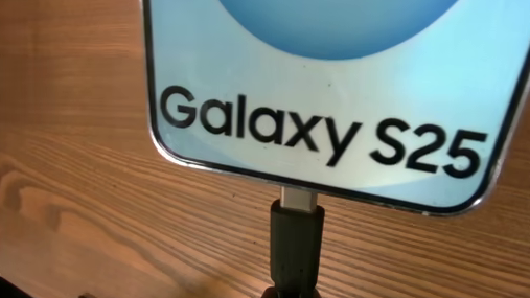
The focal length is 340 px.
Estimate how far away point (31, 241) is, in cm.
57.4
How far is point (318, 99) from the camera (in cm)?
6.3
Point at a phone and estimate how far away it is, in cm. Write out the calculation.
Location: (345, 94)
Opposite edges: (150, 103), (524, 103)
Span in pixels = 524 - 150 = 374 px
True span ≈ 7.1 cm
Depth = focal length * true span / span in pixels = 340 * 7.1 / 374 = 6.5 cm
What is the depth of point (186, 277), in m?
0.40
